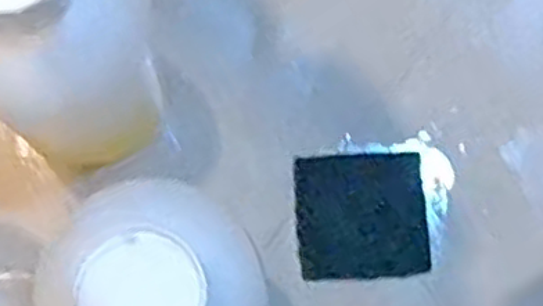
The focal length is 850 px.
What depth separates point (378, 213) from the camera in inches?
20.47

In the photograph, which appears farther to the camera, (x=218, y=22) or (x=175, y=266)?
(x=218, y=22)

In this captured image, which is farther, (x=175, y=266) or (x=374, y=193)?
(x=374, y=193)

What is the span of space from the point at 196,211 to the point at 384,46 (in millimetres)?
159

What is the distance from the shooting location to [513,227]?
0.524 metres

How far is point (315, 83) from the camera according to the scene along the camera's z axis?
53.2cm

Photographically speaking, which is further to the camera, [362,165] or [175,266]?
[362,165]

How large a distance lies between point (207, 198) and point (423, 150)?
0.137 m

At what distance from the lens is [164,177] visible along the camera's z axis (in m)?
0.508

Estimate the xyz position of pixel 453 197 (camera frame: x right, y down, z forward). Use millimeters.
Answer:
(112, 27, 524)

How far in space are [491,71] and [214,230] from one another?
202 millimetres

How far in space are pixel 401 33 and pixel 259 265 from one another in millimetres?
172

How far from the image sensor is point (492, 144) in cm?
53.0

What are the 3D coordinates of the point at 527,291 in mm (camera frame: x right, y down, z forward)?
(154, 84, 518)

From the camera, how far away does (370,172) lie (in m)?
0.523

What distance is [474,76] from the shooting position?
0.539 m

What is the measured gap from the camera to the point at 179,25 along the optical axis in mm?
523

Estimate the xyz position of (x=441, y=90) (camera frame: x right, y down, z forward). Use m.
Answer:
(0.106, -0.039, 0.536)

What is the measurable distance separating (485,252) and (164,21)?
0.795 ft

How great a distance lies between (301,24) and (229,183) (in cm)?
11.2

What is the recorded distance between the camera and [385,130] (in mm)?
528
